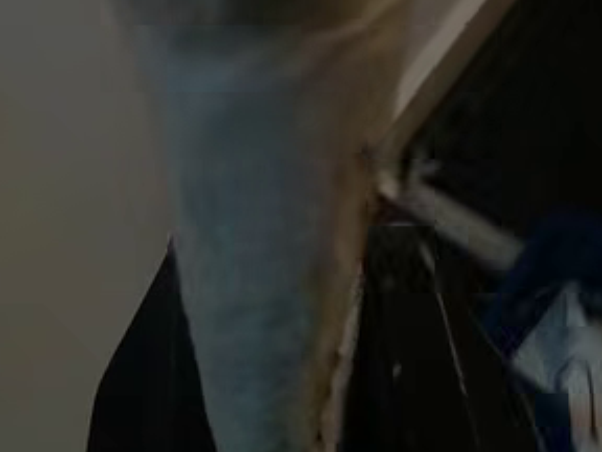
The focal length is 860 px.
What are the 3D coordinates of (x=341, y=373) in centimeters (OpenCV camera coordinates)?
(0.3, 1.2, 7.6)

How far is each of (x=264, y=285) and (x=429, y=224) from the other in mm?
743

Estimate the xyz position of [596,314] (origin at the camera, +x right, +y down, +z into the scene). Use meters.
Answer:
(0.237, 0.070, 0.722)

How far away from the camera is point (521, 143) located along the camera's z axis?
2.627 feet

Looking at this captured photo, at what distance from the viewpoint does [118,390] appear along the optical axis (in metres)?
0.073

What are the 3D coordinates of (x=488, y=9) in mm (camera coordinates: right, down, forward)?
(175, -203, 799)

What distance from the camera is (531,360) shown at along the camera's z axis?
717 mm

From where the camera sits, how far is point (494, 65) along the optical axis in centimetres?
82.8

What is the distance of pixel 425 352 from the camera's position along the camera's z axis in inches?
2.94

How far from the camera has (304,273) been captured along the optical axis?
58mm

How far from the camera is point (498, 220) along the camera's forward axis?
2.562ft

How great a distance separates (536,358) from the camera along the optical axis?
71.5cm

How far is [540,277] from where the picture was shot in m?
0.721
